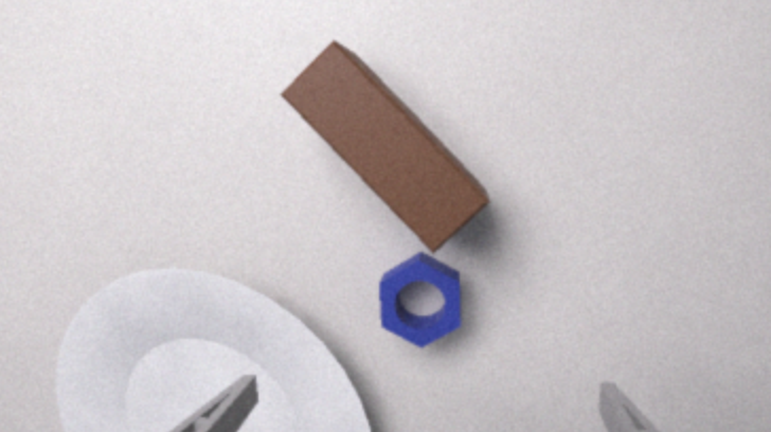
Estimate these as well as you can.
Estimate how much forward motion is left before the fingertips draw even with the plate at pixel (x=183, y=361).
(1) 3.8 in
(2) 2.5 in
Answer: 1
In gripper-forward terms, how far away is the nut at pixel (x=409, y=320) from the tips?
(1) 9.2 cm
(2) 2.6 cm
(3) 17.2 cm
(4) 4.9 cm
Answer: 1
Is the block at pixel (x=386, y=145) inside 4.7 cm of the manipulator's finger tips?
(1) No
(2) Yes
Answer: 1
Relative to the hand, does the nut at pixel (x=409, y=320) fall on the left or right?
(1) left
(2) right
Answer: 1
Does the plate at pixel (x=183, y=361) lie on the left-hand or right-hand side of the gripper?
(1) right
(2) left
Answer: 2
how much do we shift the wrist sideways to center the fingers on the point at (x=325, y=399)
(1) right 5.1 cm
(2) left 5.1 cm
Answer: 2
